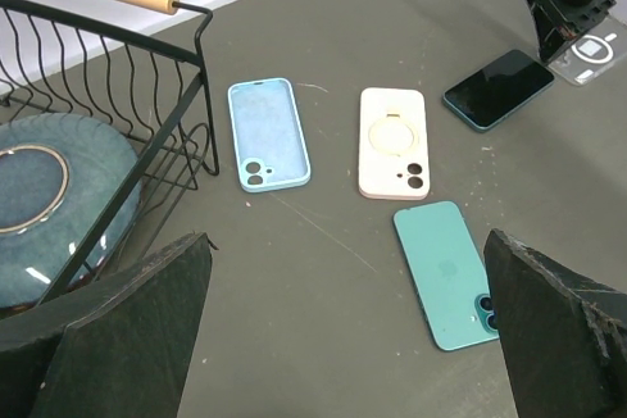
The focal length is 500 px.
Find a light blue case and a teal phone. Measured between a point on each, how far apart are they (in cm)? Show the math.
Light blue case: pixel (268, 140), depth ≈ 56.5 cm
Teal phone: pixel (443, 257), depth ≈ 49.1 cm
Offset in the image plane ≈ 21.8 cm
Depth offset = 56.5 − 49.1 = 7.4 cm
Straight-line distance = √(offset in the image plane² + depth offset²) = √(21.8² + 7.4²) = 23.0 cm
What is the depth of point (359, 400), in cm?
42.0
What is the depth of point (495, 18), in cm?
70.3
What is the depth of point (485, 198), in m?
0.536
